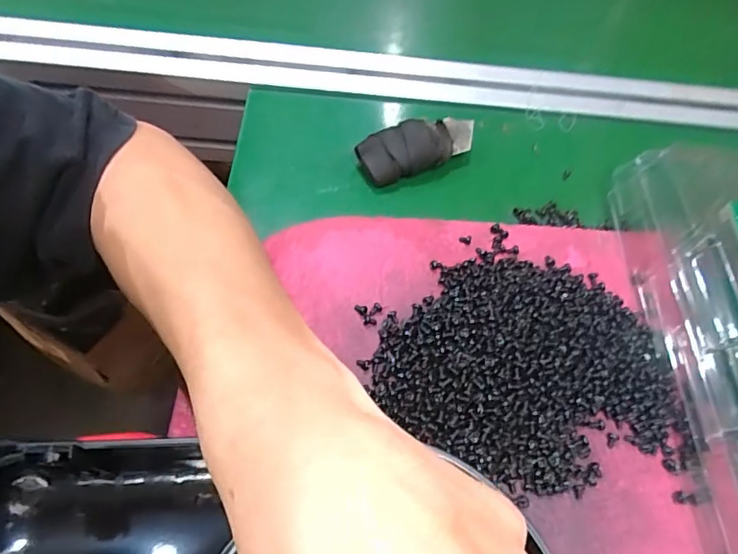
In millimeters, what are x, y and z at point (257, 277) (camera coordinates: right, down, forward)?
(-42, 0, 191)

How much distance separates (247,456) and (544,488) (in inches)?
5.51

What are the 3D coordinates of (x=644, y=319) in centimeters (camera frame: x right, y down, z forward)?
(14.2, 2.2, 25.9)

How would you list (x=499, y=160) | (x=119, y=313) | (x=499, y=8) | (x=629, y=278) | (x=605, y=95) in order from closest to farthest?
(x=629, y=278) → (x=499, y=160) → (x=605, y=95) → (x=119, y=313) → (x=499, y=8)

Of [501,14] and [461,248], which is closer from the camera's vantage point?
[461,248]

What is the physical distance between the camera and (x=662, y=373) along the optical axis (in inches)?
9.53

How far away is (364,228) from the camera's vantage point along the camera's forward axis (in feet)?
0.881

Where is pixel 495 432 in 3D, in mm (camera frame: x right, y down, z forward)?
(56, 69, 222)

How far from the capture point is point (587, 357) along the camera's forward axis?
0.782 feet

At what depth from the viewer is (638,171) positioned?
275mm

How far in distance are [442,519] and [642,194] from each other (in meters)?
0.215

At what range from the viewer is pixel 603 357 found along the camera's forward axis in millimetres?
240

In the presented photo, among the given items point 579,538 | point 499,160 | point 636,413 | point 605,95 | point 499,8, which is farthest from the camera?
point 499,8

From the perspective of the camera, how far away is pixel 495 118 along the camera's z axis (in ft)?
1.079

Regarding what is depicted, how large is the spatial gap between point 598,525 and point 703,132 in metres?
0.278

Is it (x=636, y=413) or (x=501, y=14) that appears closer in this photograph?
(x=636, y=413)

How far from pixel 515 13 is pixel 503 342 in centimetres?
87.6

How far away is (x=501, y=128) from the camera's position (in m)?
0.325

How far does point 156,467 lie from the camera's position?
192 mm

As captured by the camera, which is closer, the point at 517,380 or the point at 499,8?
the point at 517,380

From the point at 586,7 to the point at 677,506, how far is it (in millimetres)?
978

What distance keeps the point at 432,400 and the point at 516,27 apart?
3.024 feet

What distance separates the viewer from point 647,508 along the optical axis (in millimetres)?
219
